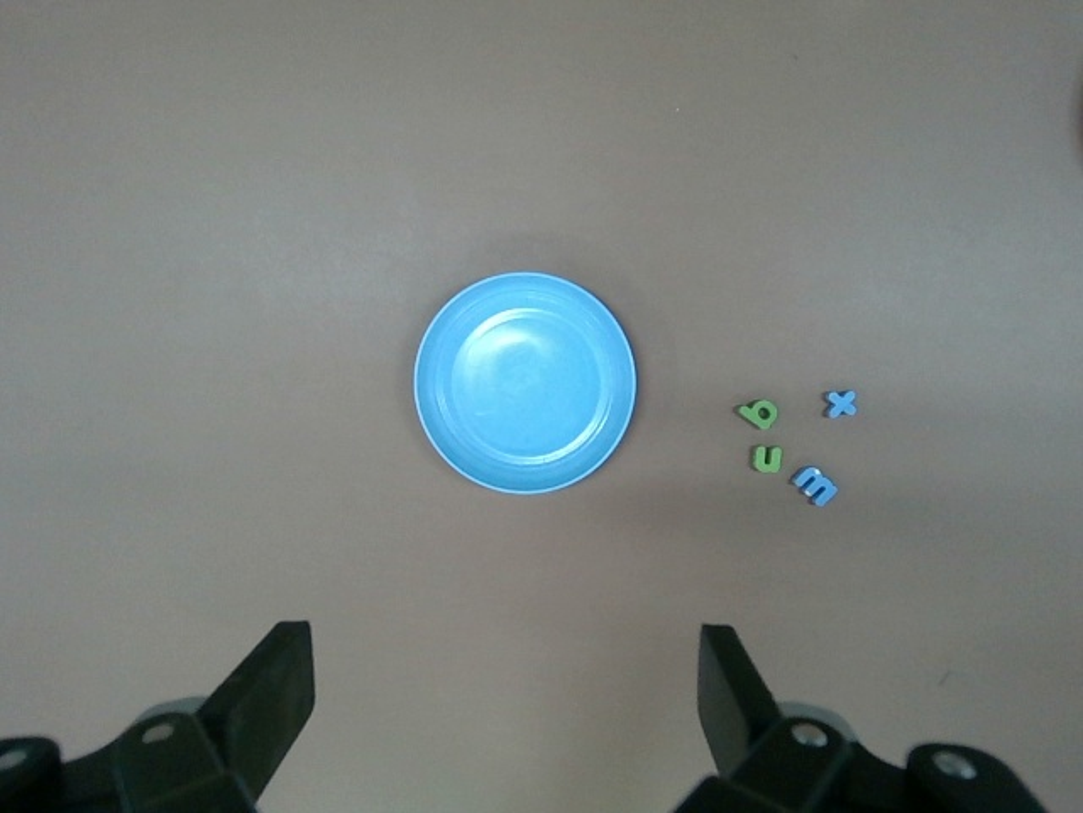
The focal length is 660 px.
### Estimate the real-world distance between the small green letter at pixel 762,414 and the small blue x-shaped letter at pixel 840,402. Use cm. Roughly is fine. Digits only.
7

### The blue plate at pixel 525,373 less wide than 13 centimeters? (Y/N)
N.

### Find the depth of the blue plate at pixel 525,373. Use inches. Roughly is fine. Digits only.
24

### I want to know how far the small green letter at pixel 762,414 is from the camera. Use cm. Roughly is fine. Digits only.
61

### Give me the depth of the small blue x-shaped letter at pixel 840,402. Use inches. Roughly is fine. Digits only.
24

